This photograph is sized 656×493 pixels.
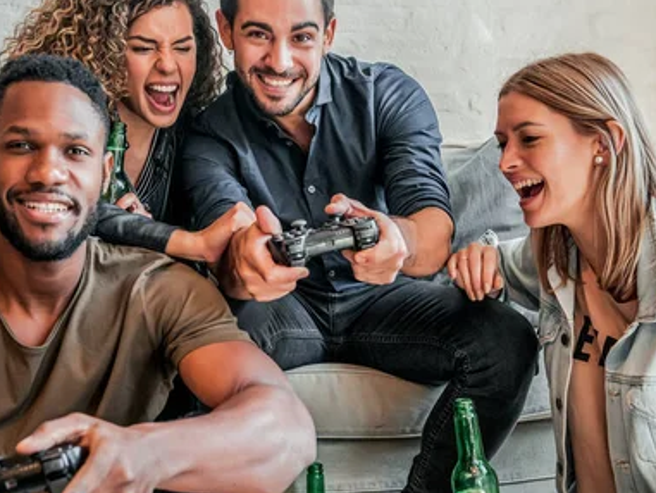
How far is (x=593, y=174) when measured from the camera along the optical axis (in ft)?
4.45

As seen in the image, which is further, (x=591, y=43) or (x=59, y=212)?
(x=591, y=43)

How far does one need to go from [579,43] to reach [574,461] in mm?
1572

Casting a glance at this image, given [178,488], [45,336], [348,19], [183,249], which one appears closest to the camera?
[178,488]

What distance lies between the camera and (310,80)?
1.74 m

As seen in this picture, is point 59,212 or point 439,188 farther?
point 439,188

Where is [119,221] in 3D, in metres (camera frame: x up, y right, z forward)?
(0.04, -0.33, 1.52)

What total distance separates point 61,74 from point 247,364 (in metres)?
0.46

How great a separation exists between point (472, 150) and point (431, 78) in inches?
17.6

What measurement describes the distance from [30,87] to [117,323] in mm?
329

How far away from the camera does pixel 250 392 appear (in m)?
1.12

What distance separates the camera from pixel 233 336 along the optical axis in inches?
48.3

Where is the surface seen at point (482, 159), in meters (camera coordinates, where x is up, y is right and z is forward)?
(0.19, 0.33, 2.13)

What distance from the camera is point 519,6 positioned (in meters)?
2.69

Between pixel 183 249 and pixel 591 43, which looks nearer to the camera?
pixel 183 249

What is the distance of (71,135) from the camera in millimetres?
1228

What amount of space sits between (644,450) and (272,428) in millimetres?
506

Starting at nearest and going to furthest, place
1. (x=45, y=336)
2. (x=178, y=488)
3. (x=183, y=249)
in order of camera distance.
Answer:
(x=178, y=488) < (x=45, y=336) < (x=183, y=249)

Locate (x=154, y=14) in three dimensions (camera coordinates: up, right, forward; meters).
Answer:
(0.43, -0.32, 1.78)

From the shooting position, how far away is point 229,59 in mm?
2586

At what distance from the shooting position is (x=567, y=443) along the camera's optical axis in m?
1.45

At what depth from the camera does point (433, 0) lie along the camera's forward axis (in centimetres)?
265

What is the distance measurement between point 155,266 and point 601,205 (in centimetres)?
61
